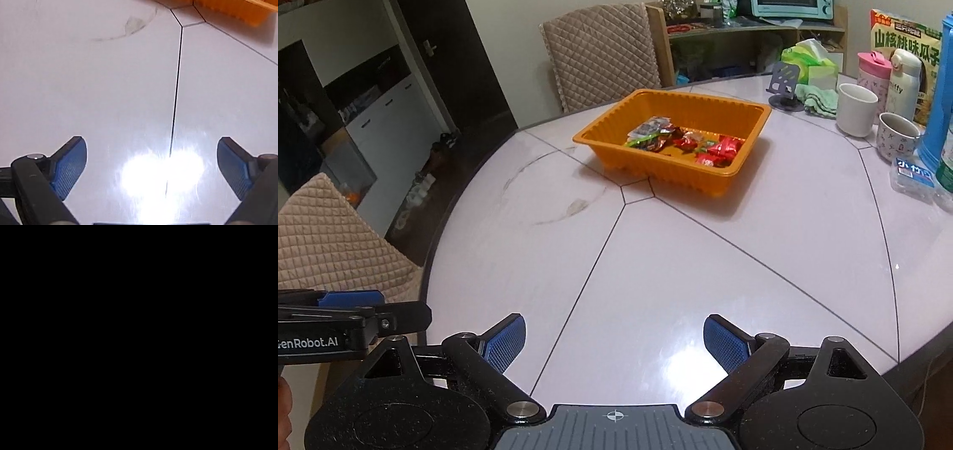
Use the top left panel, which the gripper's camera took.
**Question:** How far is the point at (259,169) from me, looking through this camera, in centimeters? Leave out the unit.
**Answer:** 9.8

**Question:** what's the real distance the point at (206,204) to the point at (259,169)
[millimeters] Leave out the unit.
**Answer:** 241

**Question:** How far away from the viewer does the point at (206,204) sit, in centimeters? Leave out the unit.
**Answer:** 32.2

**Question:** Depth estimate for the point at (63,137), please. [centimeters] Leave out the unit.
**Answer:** 35.1

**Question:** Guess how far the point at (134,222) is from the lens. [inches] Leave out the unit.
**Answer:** 12.2

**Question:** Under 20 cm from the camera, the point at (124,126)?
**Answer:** no

